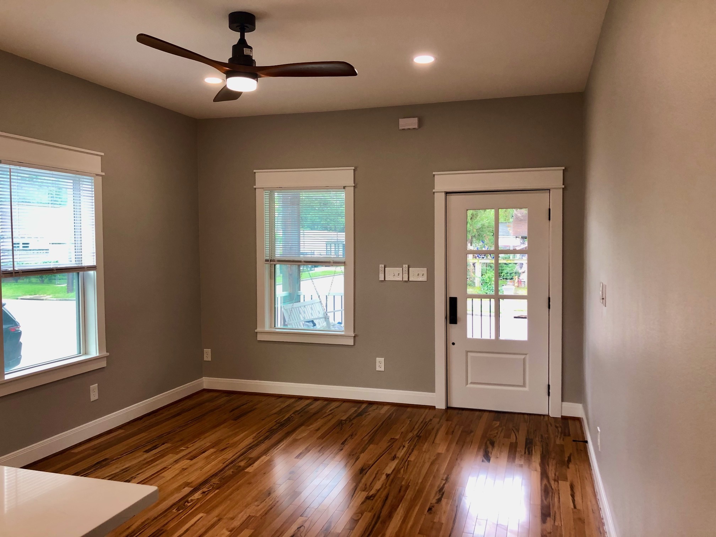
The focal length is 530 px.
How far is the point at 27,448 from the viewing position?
3566 mm

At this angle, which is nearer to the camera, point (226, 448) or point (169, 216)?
point (226, 448)

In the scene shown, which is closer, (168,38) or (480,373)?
(168,38)

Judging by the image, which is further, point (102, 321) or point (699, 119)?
point (102, 321)

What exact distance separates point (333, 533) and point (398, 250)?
2.67 metres

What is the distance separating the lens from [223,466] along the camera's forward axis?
3.54 m

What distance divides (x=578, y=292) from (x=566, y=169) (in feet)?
3.36

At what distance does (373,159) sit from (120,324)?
2592 millimetres

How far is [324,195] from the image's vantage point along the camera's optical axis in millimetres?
5039

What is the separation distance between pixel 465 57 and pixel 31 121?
2946 millimetres

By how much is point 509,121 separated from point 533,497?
296cm

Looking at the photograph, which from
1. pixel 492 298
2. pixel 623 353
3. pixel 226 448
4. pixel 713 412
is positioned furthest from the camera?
pixel 492 298

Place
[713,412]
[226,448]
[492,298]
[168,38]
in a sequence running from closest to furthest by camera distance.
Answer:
[713,412]
[168,38]
[226,448]
[492,298]

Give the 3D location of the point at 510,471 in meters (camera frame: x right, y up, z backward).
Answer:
(0.99, -1.31, -3.43)

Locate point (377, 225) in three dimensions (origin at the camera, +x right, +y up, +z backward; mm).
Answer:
(175, 393, -4887)

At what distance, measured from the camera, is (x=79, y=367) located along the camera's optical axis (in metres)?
3.94

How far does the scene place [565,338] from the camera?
4.45m

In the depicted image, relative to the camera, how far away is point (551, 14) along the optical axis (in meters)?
2.92

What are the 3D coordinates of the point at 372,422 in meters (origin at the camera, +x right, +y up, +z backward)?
(0.12, -1.27, -4.40)

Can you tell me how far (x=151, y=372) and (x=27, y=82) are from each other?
2483mm

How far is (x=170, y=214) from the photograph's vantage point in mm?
4938

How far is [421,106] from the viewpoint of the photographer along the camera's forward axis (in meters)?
4.73

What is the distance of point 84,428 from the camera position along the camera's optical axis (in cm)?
401
